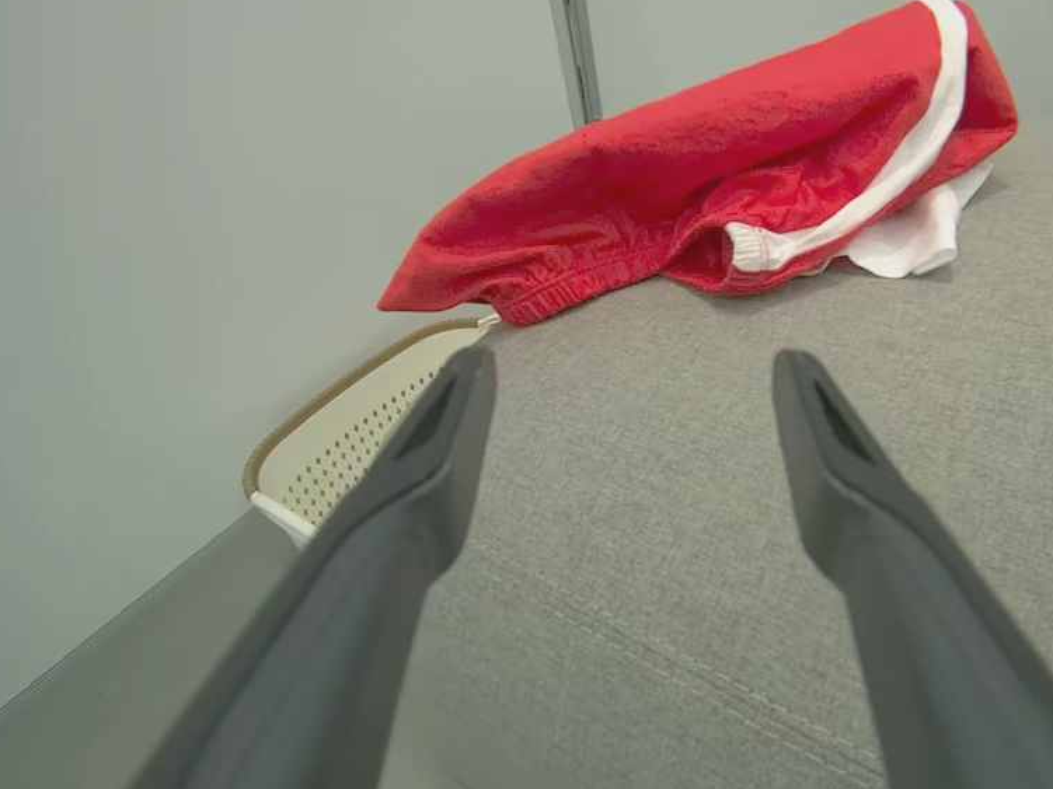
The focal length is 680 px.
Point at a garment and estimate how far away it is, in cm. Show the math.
Pixel: (717, 189)
Edge pixels: (409, 309), (1005, 82)
Apparent size = √((1005 - 409)² + (309 - 82)²) = 638 px
Actual size ≈ 34.2 cm
Depth = focal length · actual size / apparent size = 680 · 34.2 / 638 = 36.5 cm
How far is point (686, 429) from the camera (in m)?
0.283
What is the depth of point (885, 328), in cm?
30.4
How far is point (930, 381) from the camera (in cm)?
27.5
